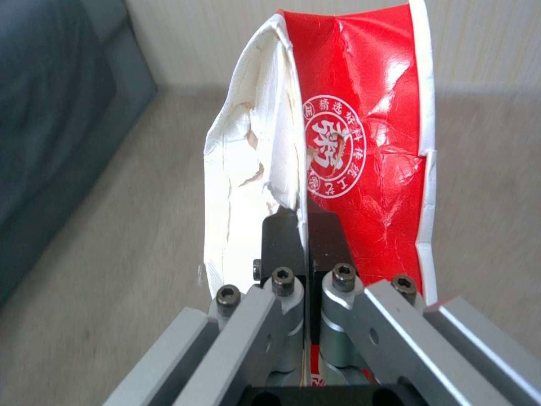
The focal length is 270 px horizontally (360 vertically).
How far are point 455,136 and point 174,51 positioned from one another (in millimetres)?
752

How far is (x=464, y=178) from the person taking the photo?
1.654 ft

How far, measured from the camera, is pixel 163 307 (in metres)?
0.51

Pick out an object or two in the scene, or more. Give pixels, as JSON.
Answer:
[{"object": "crumpled red-and-white wrapper", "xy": [338, 146]}]

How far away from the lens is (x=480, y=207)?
46.8cm

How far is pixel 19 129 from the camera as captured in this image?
1.785 ft

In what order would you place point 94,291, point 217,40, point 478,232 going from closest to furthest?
1. point 478,232
2. point 94,291
3. point 217,40

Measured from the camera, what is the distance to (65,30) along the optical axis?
625mm

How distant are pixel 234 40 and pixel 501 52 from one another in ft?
1.93

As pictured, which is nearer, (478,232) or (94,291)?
(478,232)

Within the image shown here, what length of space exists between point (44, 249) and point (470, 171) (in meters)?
0.95

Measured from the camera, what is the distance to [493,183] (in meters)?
0.48

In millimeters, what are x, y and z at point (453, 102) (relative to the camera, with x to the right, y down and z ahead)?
(409, -169, 605)

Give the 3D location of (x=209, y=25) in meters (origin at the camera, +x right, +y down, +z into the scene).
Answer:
(-0.164, -0.352, 0.719)

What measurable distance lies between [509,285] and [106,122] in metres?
0.91

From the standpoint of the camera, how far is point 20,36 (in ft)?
1.85

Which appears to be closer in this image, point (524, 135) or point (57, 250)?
point (524, 135)

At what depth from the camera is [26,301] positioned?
59.0cm
